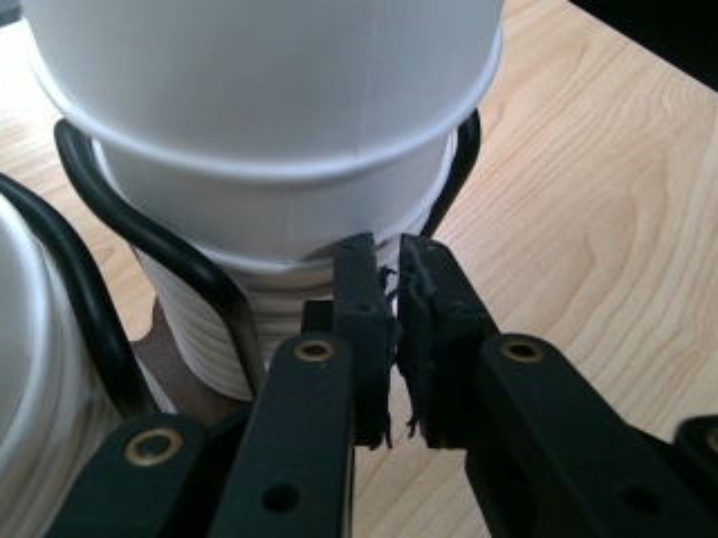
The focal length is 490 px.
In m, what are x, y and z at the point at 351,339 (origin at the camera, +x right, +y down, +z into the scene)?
(-0.001, 0.012, 0.080)

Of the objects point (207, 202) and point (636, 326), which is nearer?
point (207, 202)

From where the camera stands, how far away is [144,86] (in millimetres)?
71

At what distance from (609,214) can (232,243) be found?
0.26 metres

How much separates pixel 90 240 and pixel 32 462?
184mm

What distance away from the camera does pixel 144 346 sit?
0.20 m

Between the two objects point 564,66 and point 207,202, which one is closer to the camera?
point 207,202

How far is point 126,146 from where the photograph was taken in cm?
8.0

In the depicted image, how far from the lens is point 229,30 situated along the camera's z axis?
0.206 feet

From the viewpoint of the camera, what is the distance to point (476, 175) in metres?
0.29

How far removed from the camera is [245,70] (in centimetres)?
6.8

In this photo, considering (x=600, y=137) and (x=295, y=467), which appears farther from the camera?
(x=600, y=137)

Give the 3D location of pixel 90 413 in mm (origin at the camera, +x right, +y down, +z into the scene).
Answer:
(-49, 27, 87)

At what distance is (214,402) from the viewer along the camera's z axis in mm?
194

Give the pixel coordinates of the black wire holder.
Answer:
(182,263)

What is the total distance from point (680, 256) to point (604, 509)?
0.29 metres

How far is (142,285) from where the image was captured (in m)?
0.23

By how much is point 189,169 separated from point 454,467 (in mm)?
176
